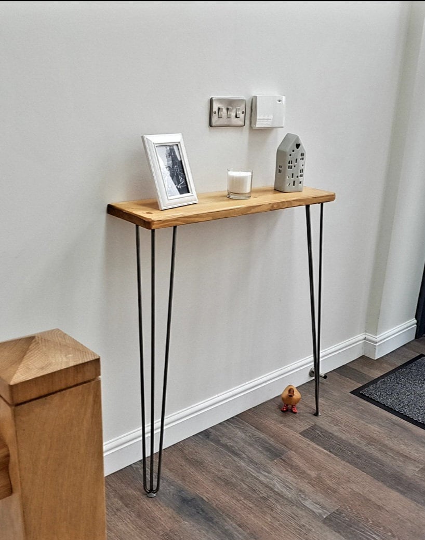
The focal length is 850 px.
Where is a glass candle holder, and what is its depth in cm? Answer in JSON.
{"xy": [239, 183], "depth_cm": 236.2}
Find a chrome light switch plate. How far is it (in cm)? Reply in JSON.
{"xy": [227, 112], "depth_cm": 241.0}
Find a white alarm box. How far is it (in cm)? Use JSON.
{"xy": [267, 112], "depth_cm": 250.0}
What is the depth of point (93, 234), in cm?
223.1
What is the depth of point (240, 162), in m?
2.515
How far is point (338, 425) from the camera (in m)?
2.729
